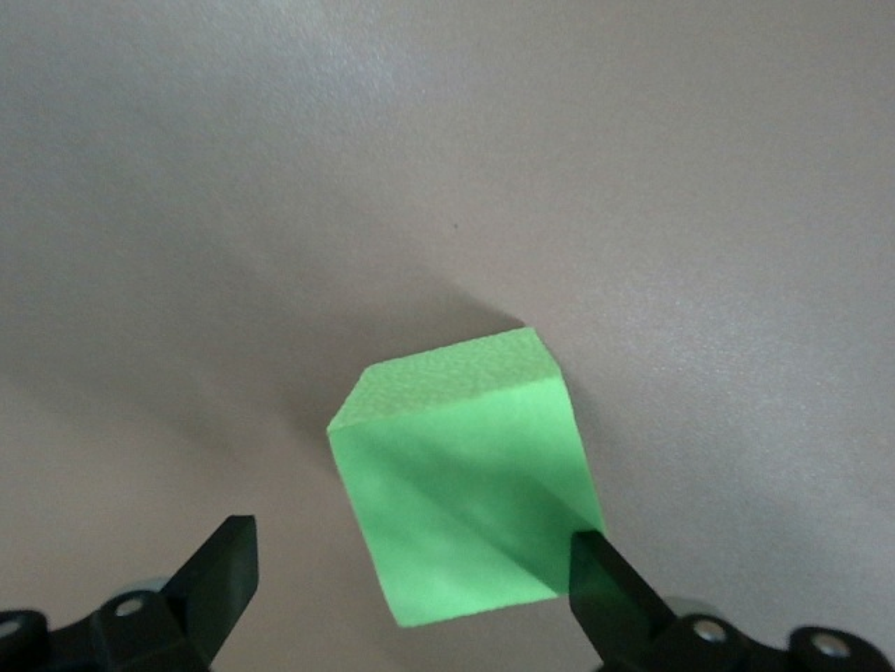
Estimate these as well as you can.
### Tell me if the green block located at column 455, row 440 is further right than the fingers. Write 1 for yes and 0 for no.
1

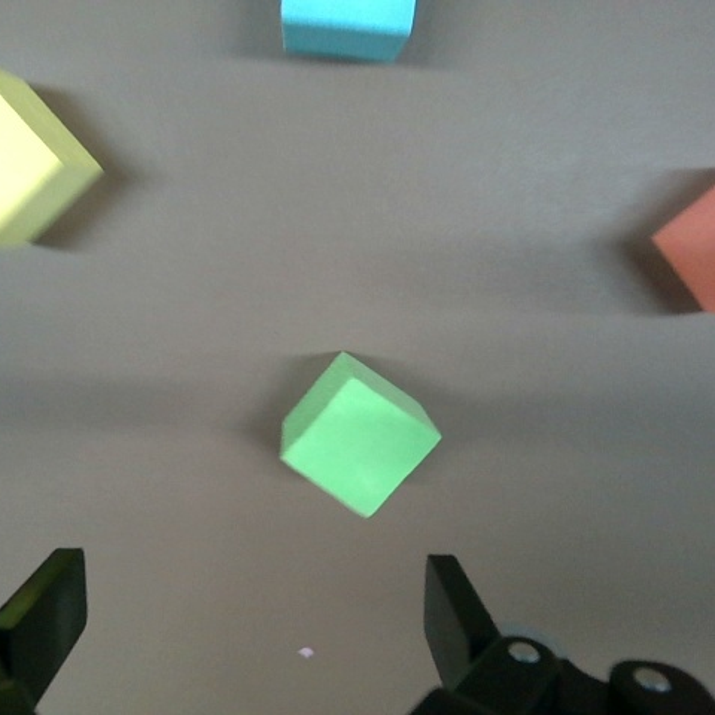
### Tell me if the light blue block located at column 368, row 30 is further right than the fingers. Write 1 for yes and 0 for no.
1

